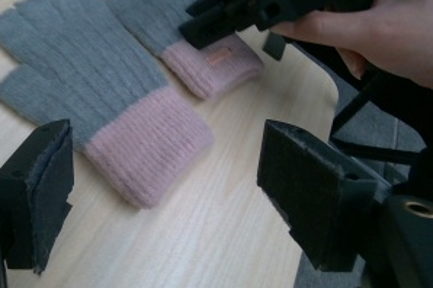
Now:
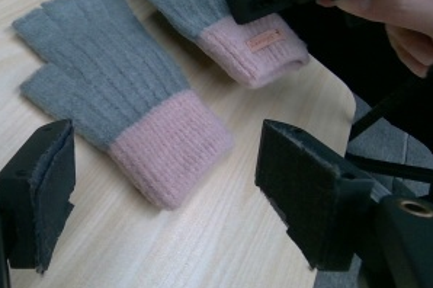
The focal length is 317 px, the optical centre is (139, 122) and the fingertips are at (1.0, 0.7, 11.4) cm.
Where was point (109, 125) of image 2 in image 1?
[84, 125]
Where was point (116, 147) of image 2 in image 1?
[92, 147]
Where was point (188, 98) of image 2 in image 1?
[166, 94]
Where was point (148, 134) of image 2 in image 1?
[125, 133]
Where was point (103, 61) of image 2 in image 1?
[79, 60]
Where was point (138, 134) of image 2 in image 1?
[114, 133]
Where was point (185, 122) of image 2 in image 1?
[162, 120]
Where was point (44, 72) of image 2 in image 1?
[18, 73]
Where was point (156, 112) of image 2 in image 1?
[132, 110]
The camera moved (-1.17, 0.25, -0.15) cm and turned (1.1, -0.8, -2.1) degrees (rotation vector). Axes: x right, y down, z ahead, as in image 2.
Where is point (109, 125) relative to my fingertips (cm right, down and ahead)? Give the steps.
Same point in image 1: (84, 125)
Lens distortion: small
Without the rotation = (84, 125) rotated by (-1.1, 0.8, 2.1) degrees = (88, 129)
Shift in x = 88 - 109 = -21 px
Pixels from centre = 88 - 139 = -51 px
Depth = (focal length * move right - pixels from centre * move ahead) / shift = (317 * (-1.17) - (-51) * (-0.15)) / (-21) = (-370.89 - 7.65) / (-21) = -378.54 / (-21) = 18.0 cm
Right of the camera = (x - centre x) * depth / focal length = (109 - 139) * 18.0 / 317 = -1.7 cm
Down from the camera = (y - centre y) * depth / focal length = (125 - 122) * 18.0 / 317 = 0.2 cm
Offset = (right, down, depth) - fingertips = (-1.7, 0.2, 18.0) - (1.0, 0.7, 11.4) = (-2.7, -0.5, 6.6) cm
If I closed now, would that point be between the fingertips? no
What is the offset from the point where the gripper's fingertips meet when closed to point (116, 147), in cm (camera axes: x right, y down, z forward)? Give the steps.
Same point in image 1: (92, 147)
Lens distortion: small
Without the rotation = (92, 147) rotated by (-1.1, 0.8, 2.1) degrees = (95, 151)
Shift in x = 95 - 116 = -21 px
Pixels from centre = 95 - 139 = -44 px
Depth = (focal length * move right - pixels from centre * move ahead) / shift = (317 * (-1.17) - (-44) * (-0.15)) / (-21) = (-370.89 - 6.6) / (-21) = -377.49 / (-21) = 18.0 cm
Right of the camera = (x - centre x) * depth / focal length = (116 - 139) * 18.0 / 317 = -1.3 cm
Down from the camera = (y - centre y) * depth / focal length = (147 - 122) * 18.0 / 317 = 1.4 cm
Offset = (right, down, depth) - fingertips = (-1.3, 1.4, 18.0) - (1.0, 0.7, 11.4) = (-2.3, 0.7, 6.6) cm
If I closed now, would that point be between the fingertips? no
